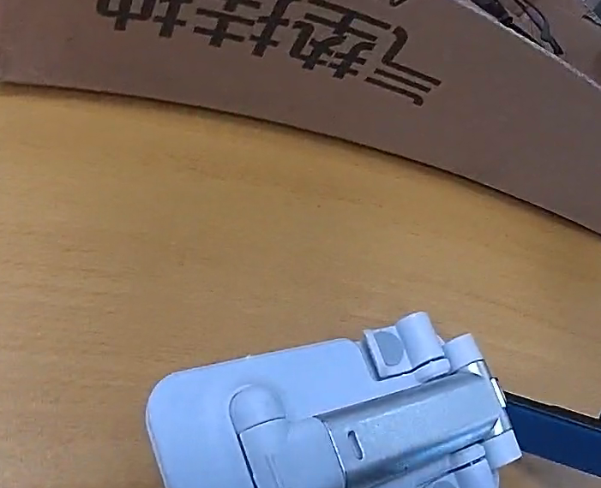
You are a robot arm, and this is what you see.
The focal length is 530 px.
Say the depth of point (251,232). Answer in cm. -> 17.7 centimeters
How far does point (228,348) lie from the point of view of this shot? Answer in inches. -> 5.8 inches
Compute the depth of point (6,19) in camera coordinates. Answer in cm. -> 14.3 centimeters
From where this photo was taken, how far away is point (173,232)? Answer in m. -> 0.164 meters
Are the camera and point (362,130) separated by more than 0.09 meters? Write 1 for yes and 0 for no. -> 1
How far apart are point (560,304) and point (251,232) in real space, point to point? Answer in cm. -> 15.9 centimeters
